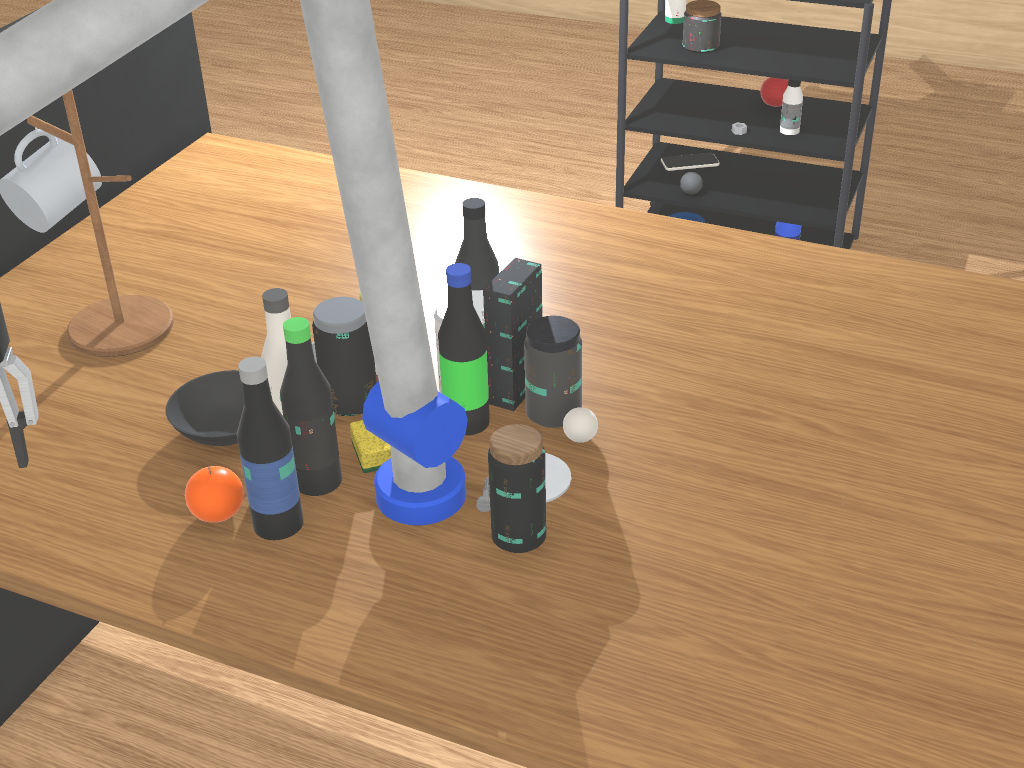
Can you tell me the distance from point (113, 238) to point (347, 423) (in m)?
0.672

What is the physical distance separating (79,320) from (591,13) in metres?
3.421

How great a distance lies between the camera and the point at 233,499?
5.231ft

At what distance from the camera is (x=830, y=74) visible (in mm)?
3136

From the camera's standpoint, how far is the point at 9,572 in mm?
1559

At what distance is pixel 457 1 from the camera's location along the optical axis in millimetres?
5190

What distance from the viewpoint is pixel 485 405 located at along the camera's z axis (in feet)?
5.705

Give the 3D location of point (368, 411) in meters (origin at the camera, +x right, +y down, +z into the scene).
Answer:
(-0.167, 0.032, 1.571)

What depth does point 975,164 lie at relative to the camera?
13.110ft

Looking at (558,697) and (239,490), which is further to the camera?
(239,490)

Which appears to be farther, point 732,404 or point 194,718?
point 194,718

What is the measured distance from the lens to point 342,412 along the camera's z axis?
5.835 ft

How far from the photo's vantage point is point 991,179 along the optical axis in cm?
391.6

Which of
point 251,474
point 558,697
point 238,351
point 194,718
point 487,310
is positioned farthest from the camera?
point 194,718

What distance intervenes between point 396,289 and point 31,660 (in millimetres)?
1338

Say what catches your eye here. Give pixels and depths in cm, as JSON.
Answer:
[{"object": "mug", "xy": [45, 182], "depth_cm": 184.9}, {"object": "bottle", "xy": [267, 457], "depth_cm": 152.2}]

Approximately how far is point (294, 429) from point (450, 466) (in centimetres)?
19.3

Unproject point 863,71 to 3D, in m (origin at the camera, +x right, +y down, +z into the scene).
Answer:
(0.796, -0.707, 3.062)
